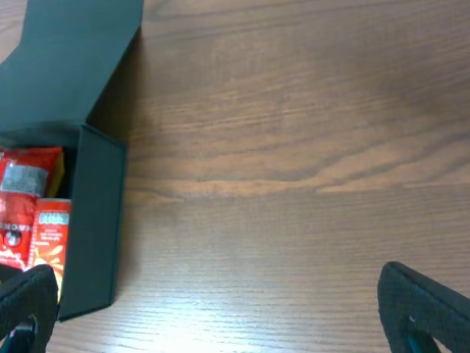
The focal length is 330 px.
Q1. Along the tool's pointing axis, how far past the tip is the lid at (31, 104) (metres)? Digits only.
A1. 0.284

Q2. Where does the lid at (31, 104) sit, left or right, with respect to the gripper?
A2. left

